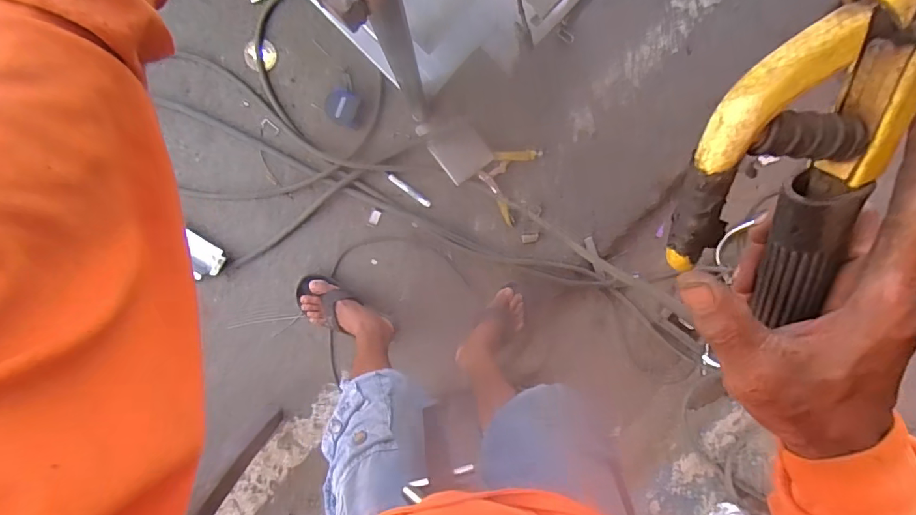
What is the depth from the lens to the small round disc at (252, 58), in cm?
107.0
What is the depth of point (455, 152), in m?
1.071
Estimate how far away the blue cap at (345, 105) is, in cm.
107.5
